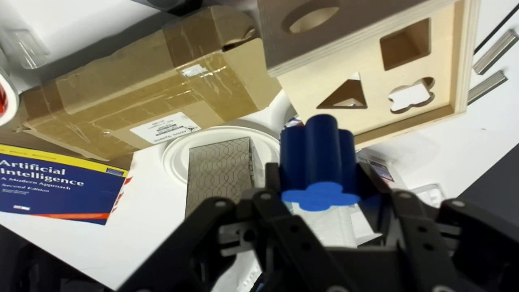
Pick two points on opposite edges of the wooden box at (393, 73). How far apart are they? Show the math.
True size ≈ 15.5 cm
Edge pixels: (270, 73), (469, 73)
Apparent size = 469 - 270 = 199 px
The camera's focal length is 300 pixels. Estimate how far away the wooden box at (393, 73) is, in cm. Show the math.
Distance = focal length * true size / apparent size = 300 * 15.5 / 199 = 23.4 cm
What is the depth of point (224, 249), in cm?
11.7
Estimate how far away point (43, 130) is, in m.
0.35
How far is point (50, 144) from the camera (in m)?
0.42
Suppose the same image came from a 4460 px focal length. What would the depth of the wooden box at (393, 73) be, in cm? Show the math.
Distance = focal length * true size / apparent size = 4460 * 15.5 / 199 = 347.4 cm
